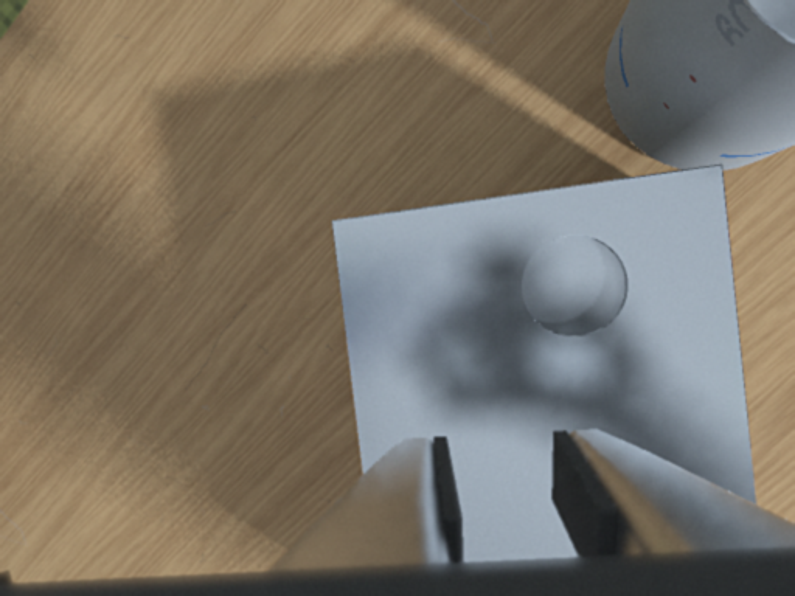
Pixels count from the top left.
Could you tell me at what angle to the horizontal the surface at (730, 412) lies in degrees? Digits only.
0
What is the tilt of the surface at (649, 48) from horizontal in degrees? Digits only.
90
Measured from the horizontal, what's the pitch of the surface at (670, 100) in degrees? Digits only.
90
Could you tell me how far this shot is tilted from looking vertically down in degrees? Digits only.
11
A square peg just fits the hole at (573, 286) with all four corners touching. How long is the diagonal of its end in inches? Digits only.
1.2
